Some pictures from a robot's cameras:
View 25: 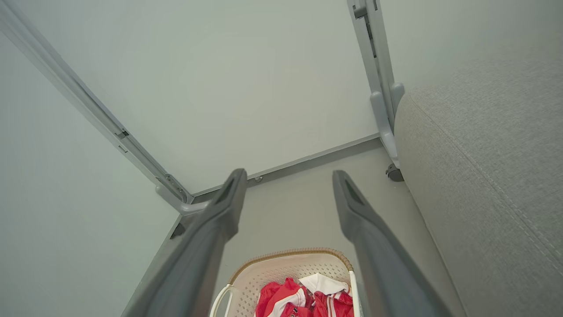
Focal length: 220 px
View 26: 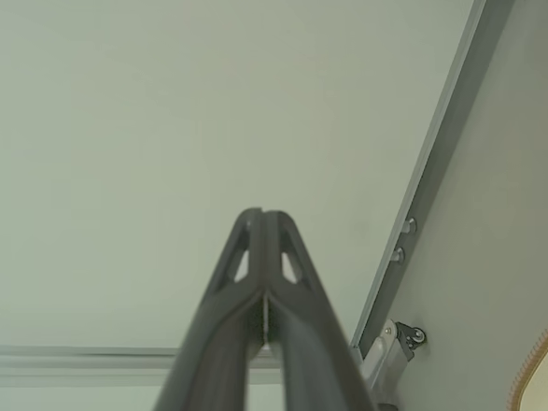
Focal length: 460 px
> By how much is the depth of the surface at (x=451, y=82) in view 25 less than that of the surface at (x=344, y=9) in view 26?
33.7 cm
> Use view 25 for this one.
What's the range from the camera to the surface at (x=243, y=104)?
79.1 cm
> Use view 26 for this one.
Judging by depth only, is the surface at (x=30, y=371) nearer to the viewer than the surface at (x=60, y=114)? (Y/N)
N
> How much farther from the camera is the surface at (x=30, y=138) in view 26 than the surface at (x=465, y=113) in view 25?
45.5 cm
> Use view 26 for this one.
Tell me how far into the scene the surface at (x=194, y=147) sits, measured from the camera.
81.1 cm
